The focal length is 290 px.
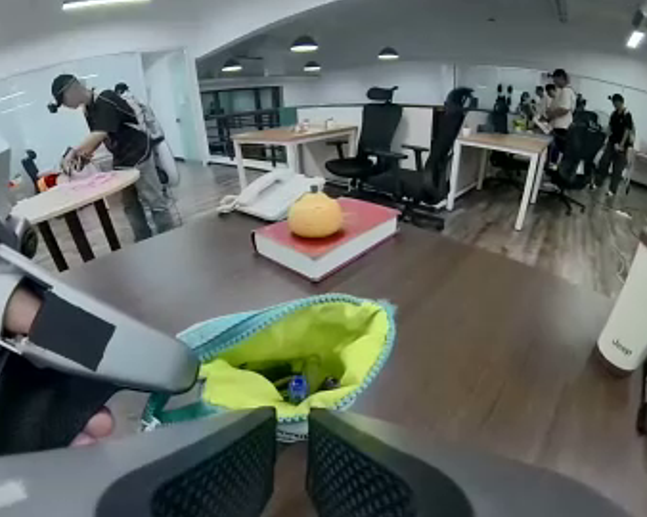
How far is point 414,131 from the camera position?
97.12 inches

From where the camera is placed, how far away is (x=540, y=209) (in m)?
2.879

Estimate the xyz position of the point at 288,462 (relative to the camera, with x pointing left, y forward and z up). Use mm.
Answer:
(29, 221, -182)

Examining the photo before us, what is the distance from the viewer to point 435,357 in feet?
1.082

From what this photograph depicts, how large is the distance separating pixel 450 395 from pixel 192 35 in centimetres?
647.5

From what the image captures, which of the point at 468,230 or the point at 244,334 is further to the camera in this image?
the point at 468,230

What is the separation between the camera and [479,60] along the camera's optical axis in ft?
14.331

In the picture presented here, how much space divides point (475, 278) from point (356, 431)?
470mm

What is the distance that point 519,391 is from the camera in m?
0.276

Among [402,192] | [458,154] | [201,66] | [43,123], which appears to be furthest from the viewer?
[201,66]

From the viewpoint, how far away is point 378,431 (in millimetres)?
82

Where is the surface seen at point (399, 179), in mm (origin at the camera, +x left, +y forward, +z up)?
(-595, 2212, 623)

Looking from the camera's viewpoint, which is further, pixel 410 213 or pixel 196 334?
pixel 410 213

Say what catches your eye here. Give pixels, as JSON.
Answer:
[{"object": "pen", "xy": [291, 385]}]

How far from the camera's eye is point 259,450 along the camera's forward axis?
0.288ft

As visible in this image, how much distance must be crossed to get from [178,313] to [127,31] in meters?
5.916

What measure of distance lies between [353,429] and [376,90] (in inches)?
118.09

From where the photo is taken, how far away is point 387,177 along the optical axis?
2322 millimetres
